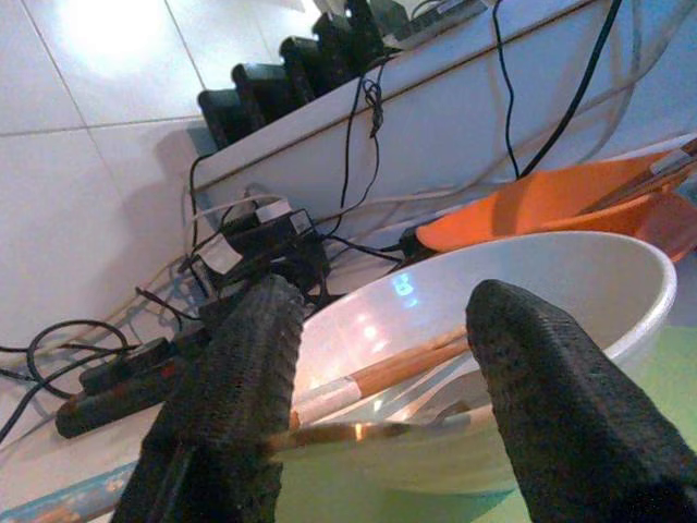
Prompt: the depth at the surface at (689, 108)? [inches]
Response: Close to 17.1 in.

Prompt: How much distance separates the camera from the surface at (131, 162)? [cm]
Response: Its depth is about 68.4 cm.

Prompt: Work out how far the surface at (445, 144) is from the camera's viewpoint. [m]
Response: That's 0.541 m.

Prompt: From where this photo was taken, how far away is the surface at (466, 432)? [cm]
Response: 9.8 cm.

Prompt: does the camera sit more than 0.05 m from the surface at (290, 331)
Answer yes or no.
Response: Yes

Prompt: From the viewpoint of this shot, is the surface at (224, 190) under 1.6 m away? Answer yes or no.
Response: Yes

